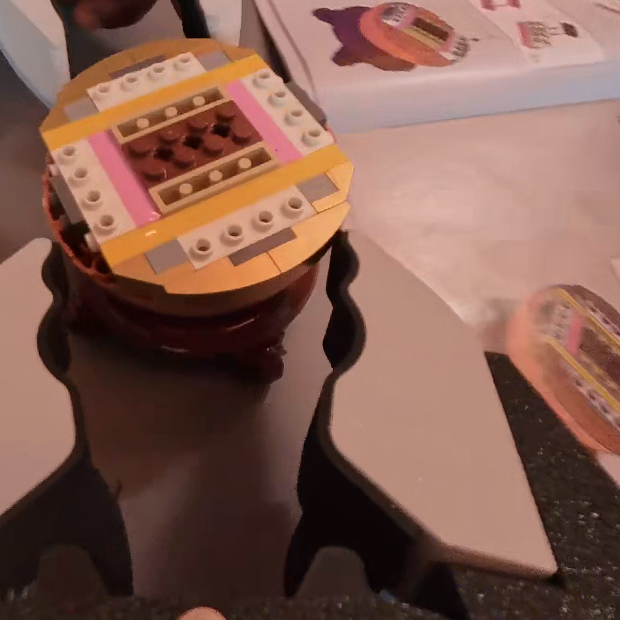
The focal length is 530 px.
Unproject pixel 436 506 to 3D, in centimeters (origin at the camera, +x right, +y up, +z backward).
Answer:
(1.4, -2.4, -7.1)

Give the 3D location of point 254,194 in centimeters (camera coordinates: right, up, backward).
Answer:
(-1.4, 2.8, -12.4)

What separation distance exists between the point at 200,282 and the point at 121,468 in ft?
0.241

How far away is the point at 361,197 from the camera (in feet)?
0.690

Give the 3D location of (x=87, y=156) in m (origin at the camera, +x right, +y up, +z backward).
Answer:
(-0.056, 0.039, -0.121)

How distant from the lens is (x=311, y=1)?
25.6 cm

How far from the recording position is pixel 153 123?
0.131 metres

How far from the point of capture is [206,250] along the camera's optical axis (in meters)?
0.116

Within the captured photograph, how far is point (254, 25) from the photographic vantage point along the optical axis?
246 millimetres

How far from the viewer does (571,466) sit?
0.080m

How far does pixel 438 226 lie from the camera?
211 mm

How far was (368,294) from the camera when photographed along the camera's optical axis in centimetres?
10.7

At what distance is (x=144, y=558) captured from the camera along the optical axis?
5.62 inches
